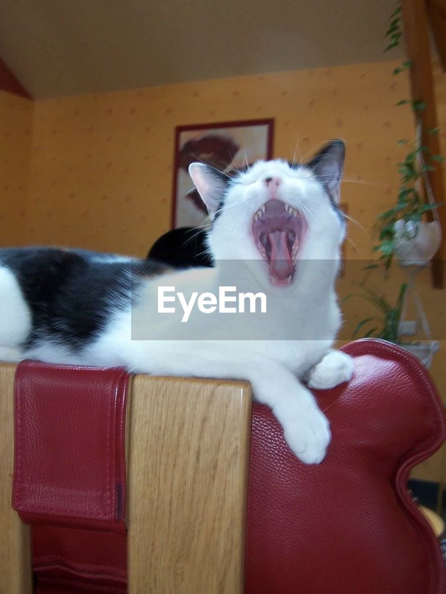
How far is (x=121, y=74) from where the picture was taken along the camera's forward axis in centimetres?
368

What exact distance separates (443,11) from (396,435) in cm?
276

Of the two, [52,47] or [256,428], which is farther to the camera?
[52,47]

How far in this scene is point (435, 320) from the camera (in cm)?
294

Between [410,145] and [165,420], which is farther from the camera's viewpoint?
[410,145]

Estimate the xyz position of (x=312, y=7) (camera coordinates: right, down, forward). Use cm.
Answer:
(46, -147, 289)

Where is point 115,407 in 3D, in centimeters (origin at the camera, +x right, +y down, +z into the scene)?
(-9, 10, 50)

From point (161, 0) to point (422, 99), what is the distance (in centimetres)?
152

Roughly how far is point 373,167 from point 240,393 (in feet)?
9.30

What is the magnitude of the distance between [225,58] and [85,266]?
2706 millimetres

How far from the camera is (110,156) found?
382 centimetres

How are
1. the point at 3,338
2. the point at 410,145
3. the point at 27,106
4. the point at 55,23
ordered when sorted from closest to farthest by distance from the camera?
the point at 3,338
the point at 410,145
the point at 55,23
the point at 27,106

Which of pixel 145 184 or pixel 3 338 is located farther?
pixel 145 184

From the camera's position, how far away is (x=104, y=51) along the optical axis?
139 inches

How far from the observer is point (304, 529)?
51 cm

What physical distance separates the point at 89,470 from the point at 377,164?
287 cm

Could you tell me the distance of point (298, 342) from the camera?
83 cm

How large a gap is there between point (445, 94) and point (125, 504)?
10.00ft

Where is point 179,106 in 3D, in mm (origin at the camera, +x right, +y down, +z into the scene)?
(-279, -1223, 3621)

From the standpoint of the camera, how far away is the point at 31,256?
1008mm

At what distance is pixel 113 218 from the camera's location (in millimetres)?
3768

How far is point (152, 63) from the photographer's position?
3527mm

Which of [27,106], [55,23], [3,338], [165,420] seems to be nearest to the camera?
[165,420]
